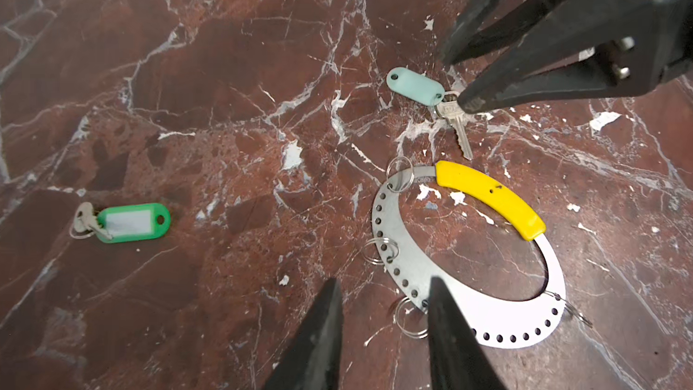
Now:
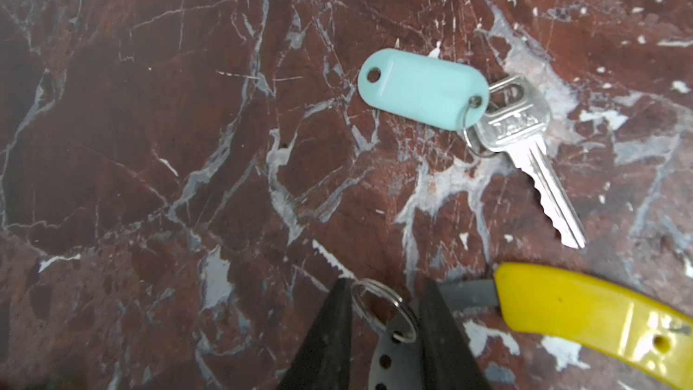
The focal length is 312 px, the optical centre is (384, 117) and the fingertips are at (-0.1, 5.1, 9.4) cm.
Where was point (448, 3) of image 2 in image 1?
[432, 56]
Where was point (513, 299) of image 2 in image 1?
[442, 172]
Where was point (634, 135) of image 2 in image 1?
[494, 123]
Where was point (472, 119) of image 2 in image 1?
[436, 102]
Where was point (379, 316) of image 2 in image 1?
[380, 179]
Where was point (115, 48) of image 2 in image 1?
[238, 26]
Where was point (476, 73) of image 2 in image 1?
[440, 86]
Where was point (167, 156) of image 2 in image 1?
[268, 90]
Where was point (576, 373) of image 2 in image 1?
[461, 206]
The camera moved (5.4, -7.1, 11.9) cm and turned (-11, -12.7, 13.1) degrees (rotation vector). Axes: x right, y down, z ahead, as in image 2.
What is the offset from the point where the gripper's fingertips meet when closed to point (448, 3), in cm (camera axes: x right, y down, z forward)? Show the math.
In image 1: (432, 56)
Lens distortion: small
Corrected for the turn = (432, 56) rotated by (11, 12.7, -13.1) degrees = (487, -34)
Disparity in x = 487 - 448 = 39 px
Pixels from centre = 487 - 384 = 103 px
Depth = (focal length * move right - pixels from centre * move ahead) / disparity = (312 * 5.4 - 103 * 11.9) / 39 = (1684.8 - 1225.7) / 39 = 459.1 / 39 = 11.8 cm
Right of the camera ~ 2.5 cm
Down from the camera ~ -4.0 cm
Offset = (right, down, depth) - fingertips = (2.5, -4.0, 11.8) - (-0.1, 5.1, 9.4) = (2.6, -9.1, 2.4) cm
Between the fingers? no
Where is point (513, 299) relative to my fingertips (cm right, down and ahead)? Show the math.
In image 1: (442, 172)
Lens distortion: small
Corrected for the turn = (442, 172) rotated by (11, 12.7, -13.1) degrees = (521, 90)
Disparity in y = 90 - 299 = -209 px
Pixels from centre = 90 - 117 = -27 px
Depth = (focal length * move down - pixels from centre * move ahead) / disparity = (312 * (-7.1) - (-27) * 11.9) / (-209) = (-2215.2 - (-321.3)) / (-209) = -1893.9 / (-209) = 9.1 cm
Right of the camera ~ 3.8 cm
Down from the camera ~ 5.0 cm
Offset = (right, down, depth) - fingertips = (3.8, 5.0, 9.1) - (-0.1, 5.1, 9.4) = (3.9, -0.1, -0.3) cm
Between the fingers? maybe
